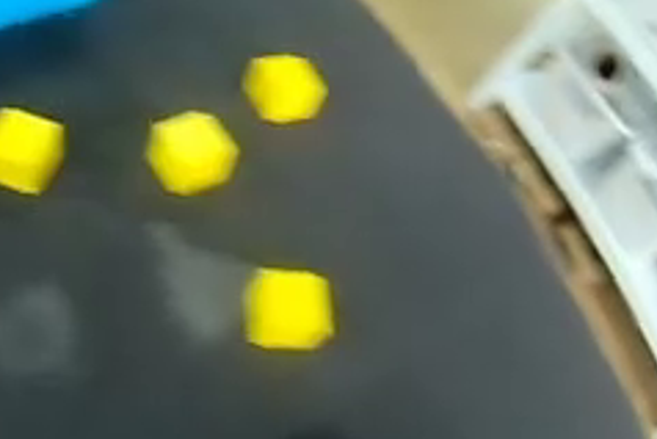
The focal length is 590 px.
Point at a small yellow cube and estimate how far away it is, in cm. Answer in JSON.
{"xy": [288, 302], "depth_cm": 28.7}
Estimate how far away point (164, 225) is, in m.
0.317
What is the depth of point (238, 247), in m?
0.323
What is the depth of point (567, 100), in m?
1.278
